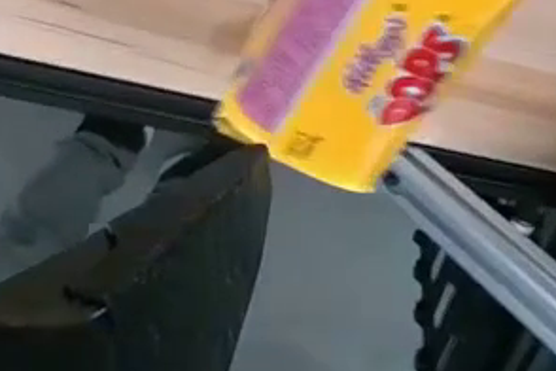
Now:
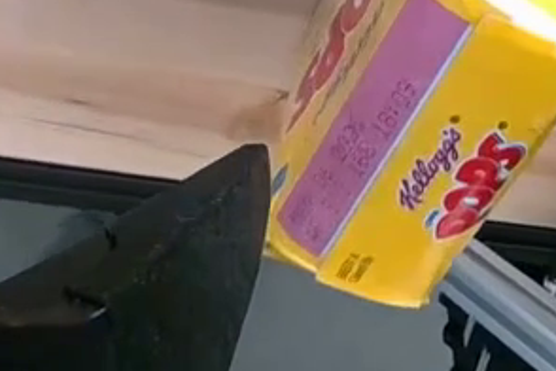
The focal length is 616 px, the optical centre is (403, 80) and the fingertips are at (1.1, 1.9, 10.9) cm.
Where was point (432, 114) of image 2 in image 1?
[379, 1]
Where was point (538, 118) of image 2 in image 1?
[479, 15]
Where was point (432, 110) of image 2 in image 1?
out of view
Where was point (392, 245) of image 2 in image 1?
[339, 126]
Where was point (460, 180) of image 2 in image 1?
[403, 69]
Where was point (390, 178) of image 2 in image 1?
[337, 61]
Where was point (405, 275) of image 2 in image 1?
[351, 159]
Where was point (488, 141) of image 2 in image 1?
[430, 32]
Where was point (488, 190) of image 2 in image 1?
[430, 81]
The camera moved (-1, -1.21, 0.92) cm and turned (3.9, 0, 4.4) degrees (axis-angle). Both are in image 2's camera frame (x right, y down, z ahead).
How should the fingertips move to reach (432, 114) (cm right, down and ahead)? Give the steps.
Same point in image 1: (379, 1)
Lens distortion: small
Corrected for the turn = (379, 1) rotated by (-3.9, 0, -4.4) degrees = (375, 45)
Disparity in y = 45 - 114 = -69 px
Pixels from centre = 45 - 80 = -35 px
Depth = (focal length * move down - pixels from centre * move ahead) / disparity = (616 * (-1.21) - (-35) * 0.92) / (-69) = (-745.36 - (-32.2)) / (-69) = -713.16 / (-69) = 10.3 cm
Right of the camera = (x - centre x) * depth / focal length = (432 - 403) * 10.3 / 616 = 0.5 cm
Down from the camera = (y - centre y) * depth / focal length = (114 - 80) * 10.3 / 616 = 0.6 cm
From the fingertips = (right, down, depth) - fingertips = (0.5, 0.6, 10.3) - (1.1, 1.9, 10.9) = (-0.6, -1.3, -0.6) cm
Between the fingers? maybe
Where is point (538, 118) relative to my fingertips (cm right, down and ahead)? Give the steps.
Same point in image 1: (479, 15)
Lens distortion: small
Corrected for the turn = (479, 15) rotated by (-3.9, 0, -4.4) degrees = (475, 52)
Disparity in y = 52 - 118 = -66 px
Pixels from centre = 52 - 80 = -28 px
Depth = (focal length * move down - pixels from centre * move ahead) / disparity = (616 * (-1.21) - (-28) * 0.92) / (-66) = (-745.36 - (-25.76)) / (-66) = -719.6 / (-66) = 10.9 cm
Right of the camera = (x - centre x) * depth / focal length = (538 - 403) * 10.9 / 616 = 2.4 cm
Down from the camera = (y - centre y) * depth / focal length = (118 - 80) * 10.9 / 616 = 0.7 cm
From the fingertips = (right, down, depth) - fingertips = (2.4, 0.7, 10.9) - (1.1, 1.9, 10.9) = (1.3, -1.2, 0.0) cm
Between the fingers? maybe
